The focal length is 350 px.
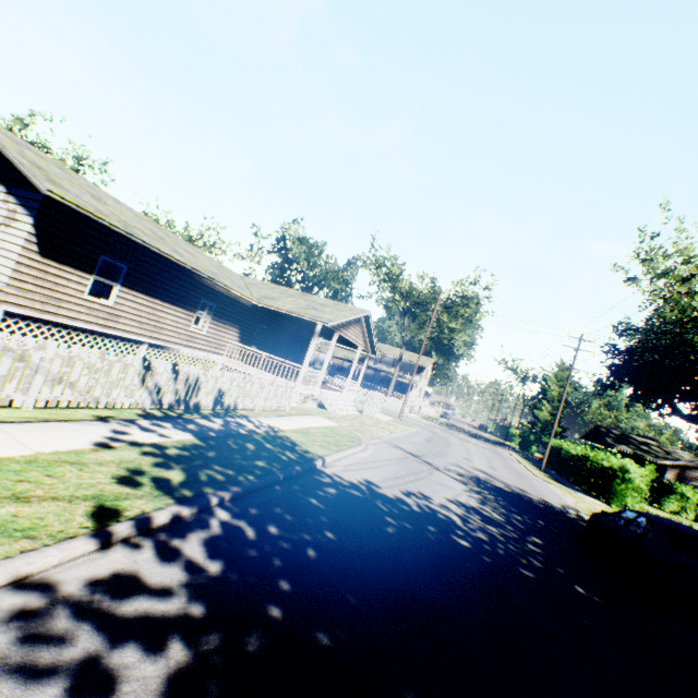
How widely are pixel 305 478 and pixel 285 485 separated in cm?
92

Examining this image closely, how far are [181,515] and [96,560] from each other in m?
1.19

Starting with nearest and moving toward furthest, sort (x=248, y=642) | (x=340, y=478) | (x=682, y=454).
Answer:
(x=248, y=642), (x=340, y=478), (x=682, y=454)

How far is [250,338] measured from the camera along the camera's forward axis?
21141 mm

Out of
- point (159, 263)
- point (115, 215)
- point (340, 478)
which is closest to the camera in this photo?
point (340, 478)

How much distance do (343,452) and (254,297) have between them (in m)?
11.7

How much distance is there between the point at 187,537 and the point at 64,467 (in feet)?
6.45

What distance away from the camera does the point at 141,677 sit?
2473 millimetres

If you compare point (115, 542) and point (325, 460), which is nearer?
point (115, 542)

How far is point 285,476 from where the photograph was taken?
23.8 feet

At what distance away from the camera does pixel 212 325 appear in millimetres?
17906

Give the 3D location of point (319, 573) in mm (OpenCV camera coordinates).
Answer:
(-380, 2840, 4422)

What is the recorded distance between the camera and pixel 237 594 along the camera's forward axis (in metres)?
3.58

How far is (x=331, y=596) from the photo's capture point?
4059 mm

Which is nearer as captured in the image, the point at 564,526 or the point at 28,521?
the point at 28,521

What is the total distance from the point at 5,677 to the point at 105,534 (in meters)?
1.47

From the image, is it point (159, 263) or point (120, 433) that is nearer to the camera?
point (120, 433)

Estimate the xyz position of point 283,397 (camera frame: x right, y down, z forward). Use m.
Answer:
(-2.80, 2.06, 14.83)

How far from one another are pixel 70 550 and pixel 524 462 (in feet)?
111

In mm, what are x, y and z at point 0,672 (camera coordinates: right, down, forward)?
(-2217, 2058, 2221)

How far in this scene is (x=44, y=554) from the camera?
3.10 metres

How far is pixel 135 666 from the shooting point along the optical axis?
2533 mm

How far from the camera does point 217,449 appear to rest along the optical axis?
7.28 m
